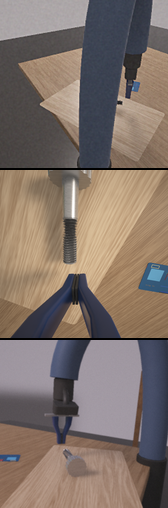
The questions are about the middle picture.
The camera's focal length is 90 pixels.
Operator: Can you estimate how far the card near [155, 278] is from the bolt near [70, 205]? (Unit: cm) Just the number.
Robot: 18
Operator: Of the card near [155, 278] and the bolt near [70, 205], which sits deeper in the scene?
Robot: card
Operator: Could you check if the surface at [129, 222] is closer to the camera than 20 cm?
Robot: yes
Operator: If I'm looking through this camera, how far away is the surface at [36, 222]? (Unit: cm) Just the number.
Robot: 14
